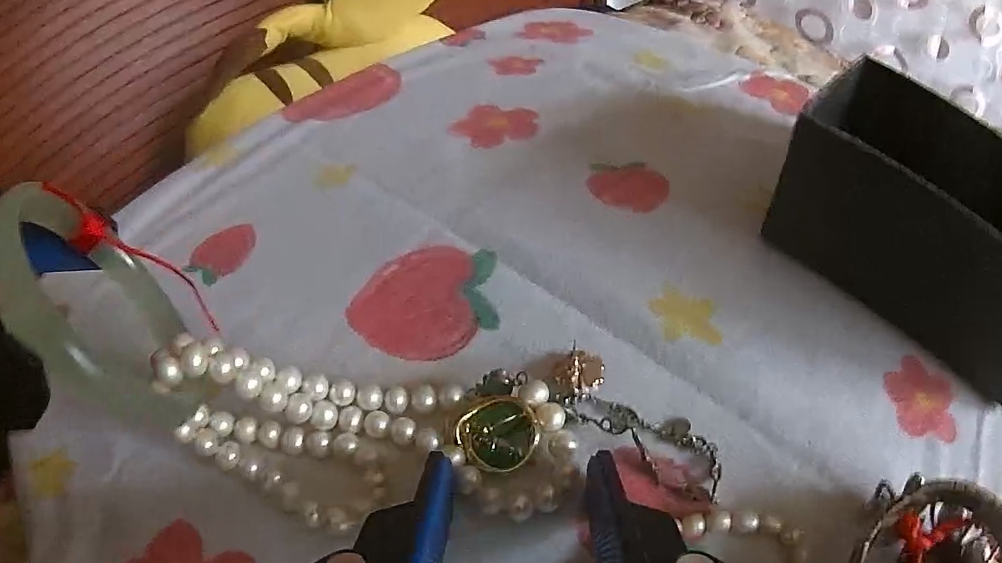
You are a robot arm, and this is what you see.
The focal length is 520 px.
the green-stone gold pendant seen at x=496, y=433 / the black box seen at x=899, y=195 distance - 14 centimeters
width (the green-stone gold pendant) - 2 centimeters
